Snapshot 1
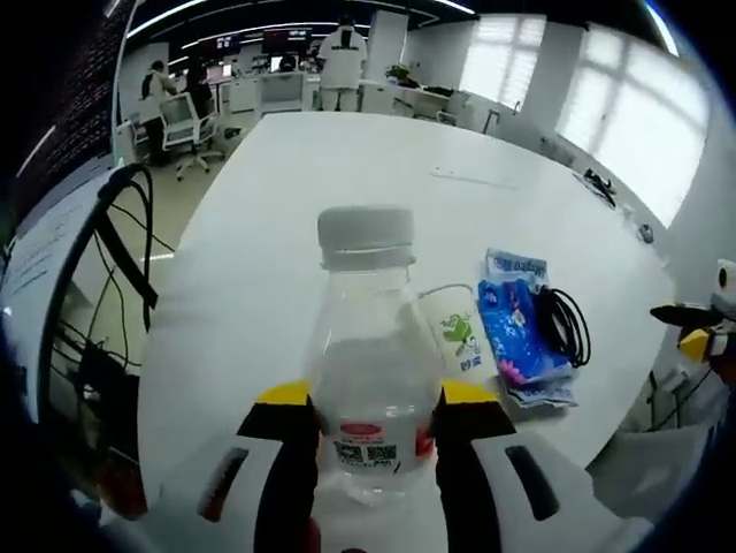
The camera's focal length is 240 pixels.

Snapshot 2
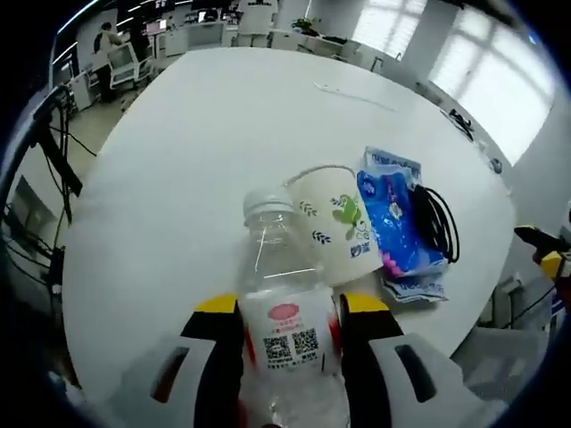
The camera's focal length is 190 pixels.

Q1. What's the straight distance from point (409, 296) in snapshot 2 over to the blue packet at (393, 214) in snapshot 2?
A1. Somewhere around 9.3 cm.

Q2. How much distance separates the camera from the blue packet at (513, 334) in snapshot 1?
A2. I'd estimate 22.2 cm.

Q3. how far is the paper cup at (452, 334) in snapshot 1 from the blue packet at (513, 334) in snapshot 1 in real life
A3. Straight line: 10.3 cm.

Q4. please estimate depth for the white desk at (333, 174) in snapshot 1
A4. That's 41.9 cm.

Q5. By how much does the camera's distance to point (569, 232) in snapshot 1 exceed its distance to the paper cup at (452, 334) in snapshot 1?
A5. That's about 28.9 cm.

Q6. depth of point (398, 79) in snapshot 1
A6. Point (398, 79) in snapshot 1 sits about 271.6 cm away.

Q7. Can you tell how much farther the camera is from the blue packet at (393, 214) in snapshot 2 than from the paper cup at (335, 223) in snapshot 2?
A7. The blue packet at (393, 214) in snapshot 2 sits 6.7 cm further back.

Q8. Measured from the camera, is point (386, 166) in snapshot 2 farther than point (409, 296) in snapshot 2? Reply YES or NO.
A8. YES.

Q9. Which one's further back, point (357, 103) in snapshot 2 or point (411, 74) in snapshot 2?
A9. Farther: point (411, 74) in snapshot 2

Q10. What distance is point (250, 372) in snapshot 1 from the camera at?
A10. I'd say 18.1 cm.

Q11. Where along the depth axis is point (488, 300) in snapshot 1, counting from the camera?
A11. Its depth is about 24.5 cm.

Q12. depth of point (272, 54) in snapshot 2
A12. 55.7 cm or so.

